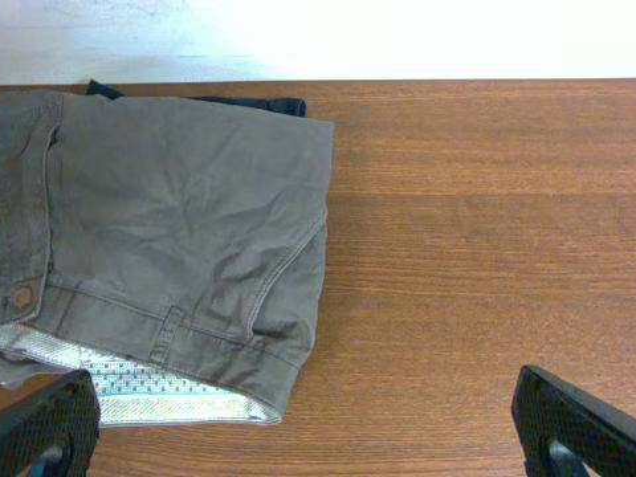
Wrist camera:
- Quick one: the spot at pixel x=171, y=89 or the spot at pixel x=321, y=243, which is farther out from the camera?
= spot at pixel x=171, y=89
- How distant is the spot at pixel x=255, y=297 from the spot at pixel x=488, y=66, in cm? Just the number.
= 37.0
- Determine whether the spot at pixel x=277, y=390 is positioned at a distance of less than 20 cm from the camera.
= Nope
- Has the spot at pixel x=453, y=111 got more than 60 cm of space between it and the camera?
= Nope
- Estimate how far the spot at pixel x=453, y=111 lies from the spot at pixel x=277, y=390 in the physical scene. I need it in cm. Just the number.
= 35.4
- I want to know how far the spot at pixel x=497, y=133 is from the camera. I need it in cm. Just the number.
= 47.0
